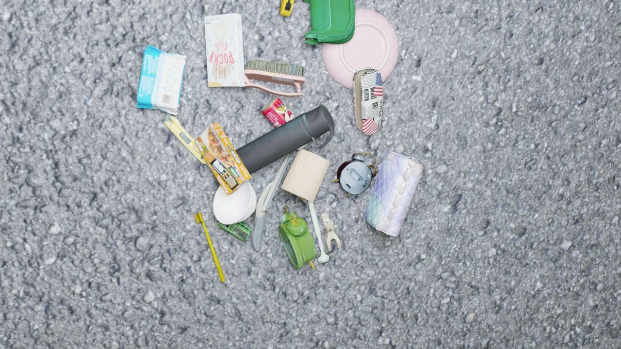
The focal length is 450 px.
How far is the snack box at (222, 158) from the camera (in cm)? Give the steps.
Edge pixels: (205, 129), (239, 186)
Physical span across the line of sight ≈ 15.3 cm
Apparent span = sqrt((239 - 205)^2 + (186 - 129)^2) = 66 px
Depth = focal length * physical span / apparent span = 450 * 15.3 / 66 = 104.3 cm
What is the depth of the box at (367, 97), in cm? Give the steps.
Edge pixels: (367, 68), (367, 135)
Physical span across the line of sight ≈ 16.0 cm
Apparent span = 135 - 68 = 67 px
Depth = focal length * physical span / apparent span = 450 * 16.0 / 67 = 107.5 cm
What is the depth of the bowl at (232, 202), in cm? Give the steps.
Edge pixels: (212, 203), (256, 203)
Physical span across the line of sight ≈ 10.5 cm
Apparent span = 256 - 212 = 44 px
Depth = focal length * physical span / apparent span = 450 * 10.5 / 44 = 107.4 cm
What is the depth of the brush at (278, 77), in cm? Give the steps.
Edge pixels: (244, 73), (305, 81)
Physical span across the line of sight ≈ 14.1 cm
Apparent span = sqrt((305 - 244)^2 + (81 - 73)^2) = 62 px
Depth = focal length * physical span / apparent span = 450 * 14.1 / 62 = 102.3 cm
